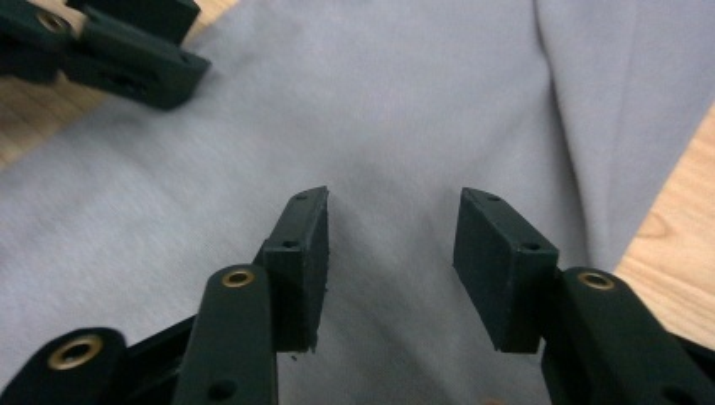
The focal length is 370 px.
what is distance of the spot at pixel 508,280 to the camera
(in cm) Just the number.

7.0

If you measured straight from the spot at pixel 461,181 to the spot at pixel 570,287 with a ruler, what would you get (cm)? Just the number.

5.7

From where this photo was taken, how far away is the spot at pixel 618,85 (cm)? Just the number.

15.0

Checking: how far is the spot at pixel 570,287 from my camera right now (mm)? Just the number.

65

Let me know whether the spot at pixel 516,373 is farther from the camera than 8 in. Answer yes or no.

No

